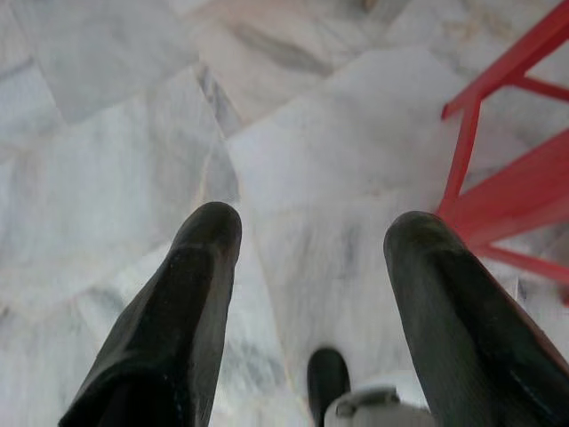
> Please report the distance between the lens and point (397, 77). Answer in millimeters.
803
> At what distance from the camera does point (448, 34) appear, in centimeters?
82.4
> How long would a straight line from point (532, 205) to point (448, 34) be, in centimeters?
60.2
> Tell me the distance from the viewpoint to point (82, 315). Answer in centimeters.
65.1
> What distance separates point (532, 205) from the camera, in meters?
0.390
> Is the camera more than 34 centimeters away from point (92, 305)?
yes
